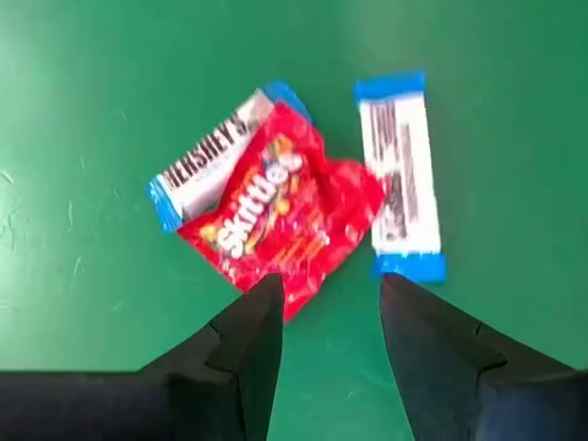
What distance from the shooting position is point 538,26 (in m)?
0.179

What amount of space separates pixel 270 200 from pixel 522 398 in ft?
0.475

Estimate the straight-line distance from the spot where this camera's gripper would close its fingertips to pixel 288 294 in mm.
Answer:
73

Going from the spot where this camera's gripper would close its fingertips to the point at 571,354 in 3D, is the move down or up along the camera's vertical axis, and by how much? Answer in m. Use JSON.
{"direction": "down", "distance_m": 0.034}

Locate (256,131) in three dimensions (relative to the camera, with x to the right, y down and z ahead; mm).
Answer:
(-18, -43, 195)

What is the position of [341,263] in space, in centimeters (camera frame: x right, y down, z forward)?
(2.2, 2.0, 18.4)

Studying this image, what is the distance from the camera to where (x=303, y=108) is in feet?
0.650

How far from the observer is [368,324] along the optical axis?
0.176m

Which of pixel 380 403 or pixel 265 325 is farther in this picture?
pixel 380 403

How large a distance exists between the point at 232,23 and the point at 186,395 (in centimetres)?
22.3

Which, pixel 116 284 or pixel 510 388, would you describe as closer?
pixel 510 388

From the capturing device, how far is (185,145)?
215mm

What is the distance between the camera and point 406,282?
98 millimetres

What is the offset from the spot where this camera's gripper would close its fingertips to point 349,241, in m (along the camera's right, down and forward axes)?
(0.013, -0.010, 0.068)

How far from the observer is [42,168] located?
23.7cm

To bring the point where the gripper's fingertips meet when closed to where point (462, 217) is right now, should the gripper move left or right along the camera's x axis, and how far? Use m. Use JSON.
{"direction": "right", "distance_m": 0.063}

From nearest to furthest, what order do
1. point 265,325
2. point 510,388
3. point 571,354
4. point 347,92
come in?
point 510,388 < point 265,325 < point 571,354 < point 347,92

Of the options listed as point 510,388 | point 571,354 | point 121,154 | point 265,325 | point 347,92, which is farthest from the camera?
point 121,154

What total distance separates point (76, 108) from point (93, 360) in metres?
0.146

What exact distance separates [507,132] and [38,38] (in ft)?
0.926

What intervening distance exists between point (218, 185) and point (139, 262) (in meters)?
0.061

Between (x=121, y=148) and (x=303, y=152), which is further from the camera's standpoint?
(x=121, y=148)

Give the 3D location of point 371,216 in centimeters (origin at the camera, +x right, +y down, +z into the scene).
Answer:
(3.4, -0.2, 17.5)

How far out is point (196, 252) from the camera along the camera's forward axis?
203 mm

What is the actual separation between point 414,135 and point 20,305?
0.232 metres

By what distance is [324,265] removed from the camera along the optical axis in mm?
179

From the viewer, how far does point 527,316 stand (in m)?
0.161
